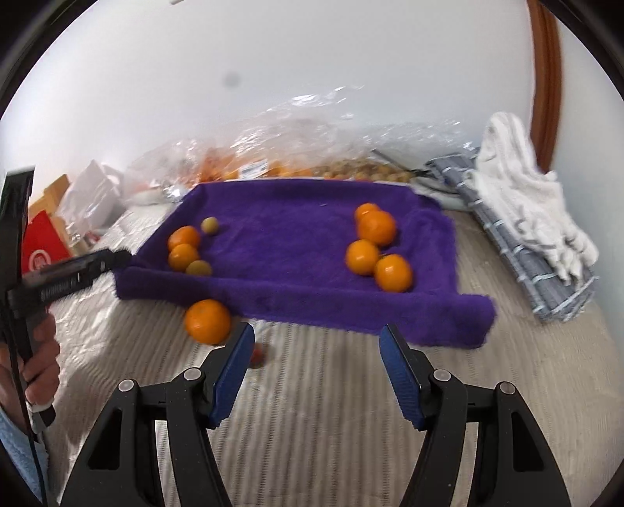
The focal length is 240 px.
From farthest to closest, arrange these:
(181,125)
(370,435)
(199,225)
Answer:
1. (181,125)
2. (199,225)
3. (370,435)

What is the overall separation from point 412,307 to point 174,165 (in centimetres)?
47.1

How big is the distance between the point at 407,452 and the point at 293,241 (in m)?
0.239

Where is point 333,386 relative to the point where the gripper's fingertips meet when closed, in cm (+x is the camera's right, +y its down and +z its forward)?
(1.1, 5.2, 3.0)

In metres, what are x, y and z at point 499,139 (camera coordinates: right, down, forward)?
(0.270, -0.185, 0.239)

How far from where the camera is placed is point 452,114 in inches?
14.42

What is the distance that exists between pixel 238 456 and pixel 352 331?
135 mm

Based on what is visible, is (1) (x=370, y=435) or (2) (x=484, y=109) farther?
(2) (x=484, y=109)

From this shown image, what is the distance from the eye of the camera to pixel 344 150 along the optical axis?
366 millimetres

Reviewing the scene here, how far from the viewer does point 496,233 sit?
0.235m

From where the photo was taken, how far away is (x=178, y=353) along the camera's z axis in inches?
7.02

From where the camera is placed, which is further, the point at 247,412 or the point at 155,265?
the point at 155,265

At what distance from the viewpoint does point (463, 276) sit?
232 mm

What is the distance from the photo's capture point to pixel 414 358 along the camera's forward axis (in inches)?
3.22

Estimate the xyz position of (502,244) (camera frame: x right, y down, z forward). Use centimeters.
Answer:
(22.7, -2.6, 22.8)

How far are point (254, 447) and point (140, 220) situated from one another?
430mm

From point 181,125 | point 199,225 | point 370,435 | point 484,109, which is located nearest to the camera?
point 370,435

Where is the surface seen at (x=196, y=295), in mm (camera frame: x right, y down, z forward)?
(-111, 28, 200)

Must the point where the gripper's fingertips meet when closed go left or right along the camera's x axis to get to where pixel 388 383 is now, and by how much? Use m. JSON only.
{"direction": "right", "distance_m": 0.052}

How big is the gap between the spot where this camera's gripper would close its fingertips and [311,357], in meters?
0.061

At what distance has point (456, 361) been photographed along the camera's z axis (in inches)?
6.41

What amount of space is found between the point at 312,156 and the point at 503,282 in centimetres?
34.3

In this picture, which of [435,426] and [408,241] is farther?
[408,241]

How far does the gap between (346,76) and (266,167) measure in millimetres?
239

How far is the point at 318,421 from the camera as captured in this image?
0.140m

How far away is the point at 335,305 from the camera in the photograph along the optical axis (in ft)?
0.598

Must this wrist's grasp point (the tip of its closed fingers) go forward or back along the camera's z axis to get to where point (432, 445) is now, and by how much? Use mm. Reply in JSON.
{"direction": "back", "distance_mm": 86}
